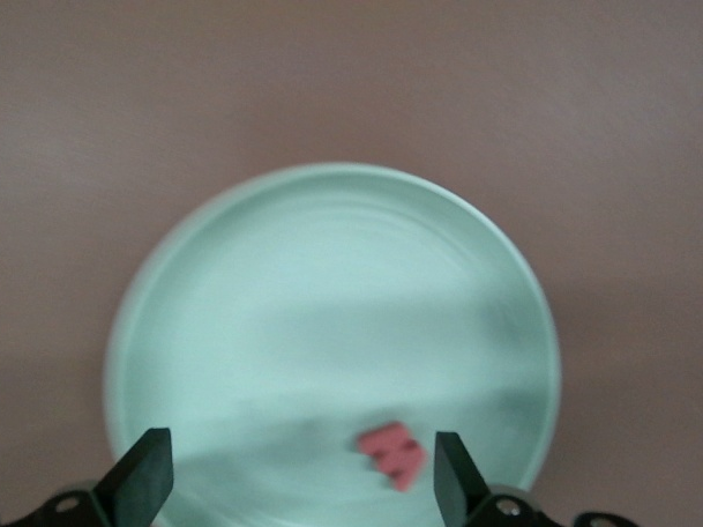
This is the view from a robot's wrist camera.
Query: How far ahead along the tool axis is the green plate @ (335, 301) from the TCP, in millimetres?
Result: 53 mm
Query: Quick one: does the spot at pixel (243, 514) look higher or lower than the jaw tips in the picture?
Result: lower
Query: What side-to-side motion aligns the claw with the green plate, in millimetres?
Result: right by 11 mm
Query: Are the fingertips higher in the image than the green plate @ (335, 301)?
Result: no
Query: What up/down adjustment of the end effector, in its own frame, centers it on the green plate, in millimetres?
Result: up by 44 mm
